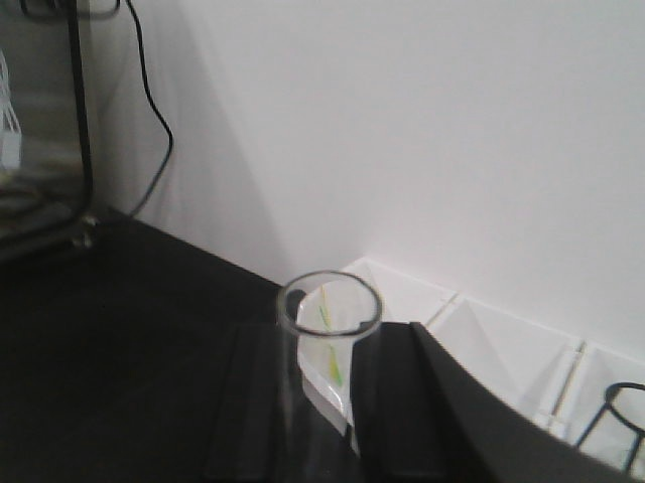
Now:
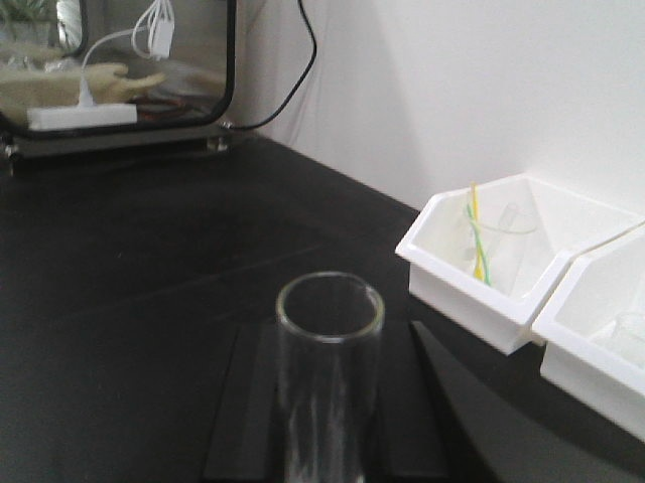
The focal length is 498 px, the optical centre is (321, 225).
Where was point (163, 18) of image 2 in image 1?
[9, 129]
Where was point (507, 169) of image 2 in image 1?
[350, 254]
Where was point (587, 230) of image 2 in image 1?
[415, 305]
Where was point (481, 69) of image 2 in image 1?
[318, 171]
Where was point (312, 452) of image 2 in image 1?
moved
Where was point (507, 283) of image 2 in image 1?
hidden
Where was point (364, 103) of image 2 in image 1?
[224, 192]
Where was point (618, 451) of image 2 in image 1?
out of view
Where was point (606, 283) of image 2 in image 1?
hidden
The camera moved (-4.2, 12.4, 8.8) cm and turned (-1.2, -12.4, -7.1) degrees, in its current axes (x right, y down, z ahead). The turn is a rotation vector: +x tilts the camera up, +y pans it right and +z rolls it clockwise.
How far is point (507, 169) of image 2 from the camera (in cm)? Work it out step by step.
Match in image 1: (350, 254)
Lens distortion: small
Without the rotation = (350, 254) rotated by (1.2, 12.4, 7.1) degrees = (458, 255)
Shift in y = 255 - 169 = 86 px
Pixels from centre = 255 - 225 = 30 px
Depth = (focal length · move down - pixels from centre · move ahead) / shift = (498 · 12.4 - 30 · 8.8) / 86 = (6175.2 - 264) / 86 = 5911.2 / 86 = 68.7 cm
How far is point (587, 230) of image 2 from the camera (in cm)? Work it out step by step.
Match in image 1: (415, 305)
Lens distortion: small
Without the rotation = (415, 305) rotated by (1.2, 12.4, 7.1) degrees = (521, 318)
Shift in y = 318 - 230 = 88 px
Pixels from centre = 318 - 225 = 93 px
Depth = (focal length · move down - pixels from centre · move ahead) / shift = (498 · 12.4 - 93 · 8.8) / 88 = (6175.2 - 818.4) / 88 = 5356.8 / 88 = 60.9 cm
